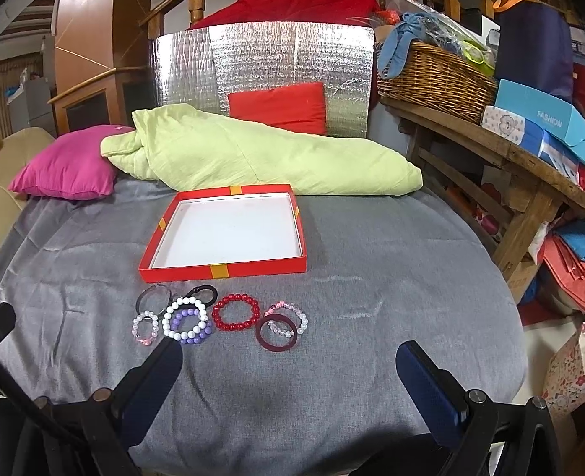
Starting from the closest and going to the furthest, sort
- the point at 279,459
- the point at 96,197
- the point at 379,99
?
the point at 279,459 → the point at 96,197 → the point at 379,99

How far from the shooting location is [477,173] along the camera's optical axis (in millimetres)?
824

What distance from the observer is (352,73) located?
3.106ft

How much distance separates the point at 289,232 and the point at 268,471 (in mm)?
385

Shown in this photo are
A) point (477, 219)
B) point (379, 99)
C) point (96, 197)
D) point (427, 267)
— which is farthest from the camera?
point (379, 99)

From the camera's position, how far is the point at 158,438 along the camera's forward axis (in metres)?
0.195

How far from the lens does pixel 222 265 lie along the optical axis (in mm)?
363

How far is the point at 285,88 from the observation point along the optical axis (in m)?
0.992

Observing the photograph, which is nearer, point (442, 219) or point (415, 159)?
point (442, 219)

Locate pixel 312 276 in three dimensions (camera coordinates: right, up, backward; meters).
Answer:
(0.031, -0.058, -0.386)

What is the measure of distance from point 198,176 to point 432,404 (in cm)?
64.1

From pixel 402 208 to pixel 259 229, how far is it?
345 mm

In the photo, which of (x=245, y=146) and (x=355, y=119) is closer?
(x=245, y=146)

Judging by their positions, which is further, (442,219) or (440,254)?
(442,219)

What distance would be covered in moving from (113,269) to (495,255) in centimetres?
93.7

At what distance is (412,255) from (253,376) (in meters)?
0.347

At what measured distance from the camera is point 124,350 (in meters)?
0.268

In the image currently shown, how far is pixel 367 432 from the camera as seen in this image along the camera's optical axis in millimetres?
220

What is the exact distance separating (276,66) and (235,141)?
644mm

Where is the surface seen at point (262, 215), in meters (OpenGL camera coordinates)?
(-0.061, 0.046, -0.521)

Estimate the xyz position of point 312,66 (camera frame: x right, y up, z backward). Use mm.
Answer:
(91, 759, -953)

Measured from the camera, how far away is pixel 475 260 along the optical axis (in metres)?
0.446

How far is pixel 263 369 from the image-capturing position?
0.268 m
